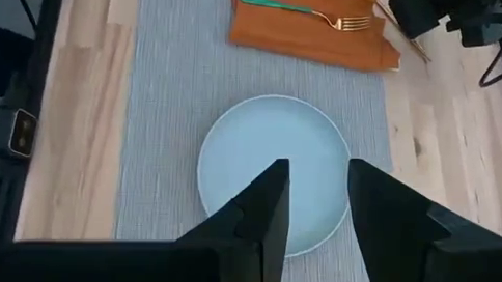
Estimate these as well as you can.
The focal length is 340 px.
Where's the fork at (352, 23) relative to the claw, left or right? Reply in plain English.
For the fork at (352, 23), it's right.

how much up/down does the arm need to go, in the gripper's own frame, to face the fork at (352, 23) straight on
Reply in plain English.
0.004 meters up in the tool frame.

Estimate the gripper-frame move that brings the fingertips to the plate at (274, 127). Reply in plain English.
It's 0.026 meters left, 0.118 meters down and 0.315 meters forward in the gripper's frame.

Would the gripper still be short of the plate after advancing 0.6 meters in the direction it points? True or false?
false

